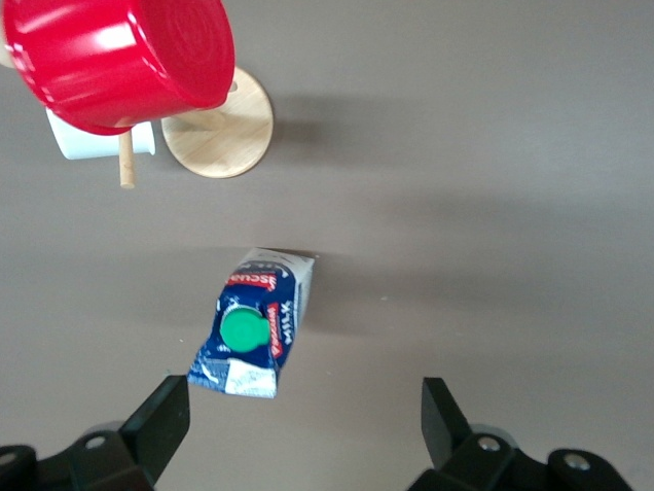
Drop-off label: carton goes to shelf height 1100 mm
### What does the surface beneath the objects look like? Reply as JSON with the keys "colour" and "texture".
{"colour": "grey", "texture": "smooth"}

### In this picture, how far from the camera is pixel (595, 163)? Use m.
0.447

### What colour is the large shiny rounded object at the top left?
Red

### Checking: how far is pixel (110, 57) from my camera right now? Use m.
0.159

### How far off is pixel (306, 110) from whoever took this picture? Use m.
0.450

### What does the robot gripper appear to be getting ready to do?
Pick up the small carton

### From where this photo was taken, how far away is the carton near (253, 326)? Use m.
0.294

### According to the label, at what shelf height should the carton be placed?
The carton should be placed at a shelf height of 1100 mm.

